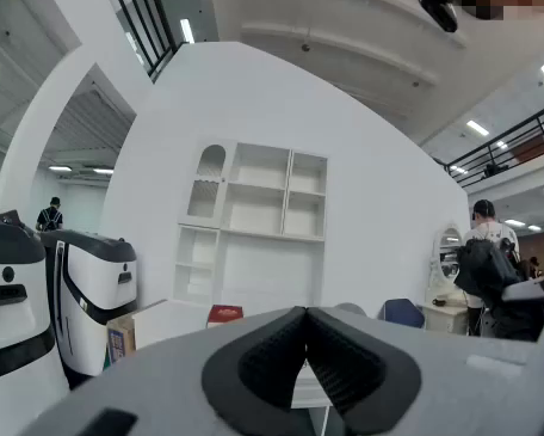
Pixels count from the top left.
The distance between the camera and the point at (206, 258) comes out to 1.34 m.
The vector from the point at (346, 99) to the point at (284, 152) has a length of 1.24 m.
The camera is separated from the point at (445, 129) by 3.51 m.
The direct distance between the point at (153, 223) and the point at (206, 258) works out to 0.54 m.
